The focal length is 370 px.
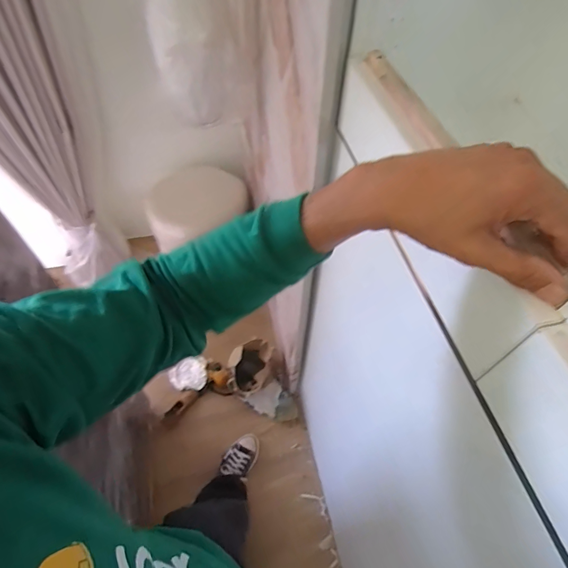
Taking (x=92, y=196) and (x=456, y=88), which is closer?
(x=456, y=88)

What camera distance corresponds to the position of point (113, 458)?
107.7cm

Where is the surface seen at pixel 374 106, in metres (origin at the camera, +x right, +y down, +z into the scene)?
(0.133, -0.261, 0.541)

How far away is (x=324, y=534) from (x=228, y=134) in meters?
1.52

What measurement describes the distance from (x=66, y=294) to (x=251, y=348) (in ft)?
4.04

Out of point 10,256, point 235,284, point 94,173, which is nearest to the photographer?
point 235,284

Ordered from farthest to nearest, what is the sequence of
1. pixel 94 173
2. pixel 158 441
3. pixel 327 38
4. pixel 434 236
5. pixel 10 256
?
pixel 94 173 > pixel 158 441 > pixel 10 256 > pixel 327 38 > pixel 434 236

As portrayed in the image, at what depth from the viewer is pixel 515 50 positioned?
1.796 ft

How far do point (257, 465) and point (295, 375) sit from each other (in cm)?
35.9

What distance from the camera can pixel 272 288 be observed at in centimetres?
35.4

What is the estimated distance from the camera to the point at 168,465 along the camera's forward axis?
1338 millimetres

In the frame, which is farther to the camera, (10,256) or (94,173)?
(94,173)

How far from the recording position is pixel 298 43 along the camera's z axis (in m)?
0.61

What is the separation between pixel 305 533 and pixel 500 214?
136.4cm

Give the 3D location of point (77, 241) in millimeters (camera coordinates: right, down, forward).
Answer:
(-931, -192, 1656)

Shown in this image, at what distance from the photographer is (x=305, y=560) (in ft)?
4.02

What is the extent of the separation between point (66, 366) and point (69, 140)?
1519 mm

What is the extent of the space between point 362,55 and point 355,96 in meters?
0.06

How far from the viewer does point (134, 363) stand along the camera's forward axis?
1.024 feet

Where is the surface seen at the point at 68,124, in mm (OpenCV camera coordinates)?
(-813, -603, 1385)

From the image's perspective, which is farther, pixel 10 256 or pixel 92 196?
pixel 92 196

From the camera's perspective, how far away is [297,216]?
308mm

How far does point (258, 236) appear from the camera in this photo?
32.4 cm
